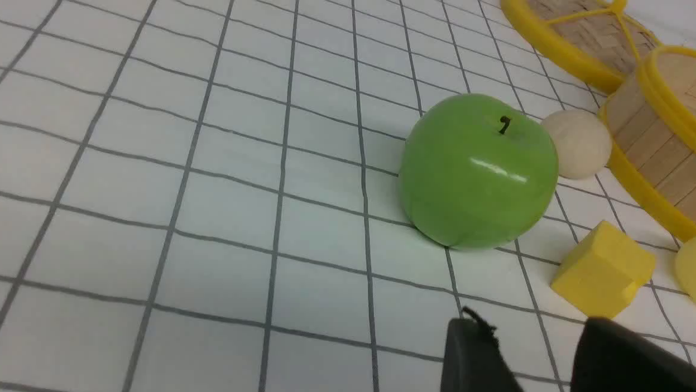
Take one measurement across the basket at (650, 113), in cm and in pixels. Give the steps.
Real size ≈ 12.4 cm
Opposite edges: (651, 53), (651, 214)
Size in the image = 214 - 53 = 161 px
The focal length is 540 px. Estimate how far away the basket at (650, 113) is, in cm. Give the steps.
Depth = focal length × real size / size in the image = 540 × 12.4 / 161 = 41.6 cm
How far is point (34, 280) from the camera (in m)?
0.197
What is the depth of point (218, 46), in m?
0.342
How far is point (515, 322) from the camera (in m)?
0.264
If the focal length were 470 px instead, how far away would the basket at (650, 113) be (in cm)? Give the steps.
Depth = focal length × real size / size in the image = 470 × 12.4 / 161 = 36.2 cm
